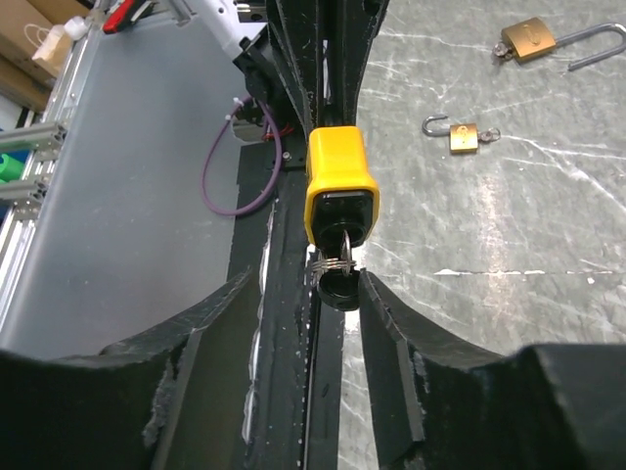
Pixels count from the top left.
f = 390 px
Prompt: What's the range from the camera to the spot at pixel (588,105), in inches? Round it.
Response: 18 in.

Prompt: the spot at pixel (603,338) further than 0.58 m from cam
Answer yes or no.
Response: No.

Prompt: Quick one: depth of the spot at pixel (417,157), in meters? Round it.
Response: 0.49 m.

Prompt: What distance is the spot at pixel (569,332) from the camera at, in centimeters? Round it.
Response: 38 cm.

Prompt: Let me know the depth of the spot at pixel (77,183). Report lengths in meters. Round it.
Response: 0.65 m.

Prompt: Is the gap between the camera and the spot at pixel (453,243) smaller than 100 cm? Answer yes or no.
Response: Yes.

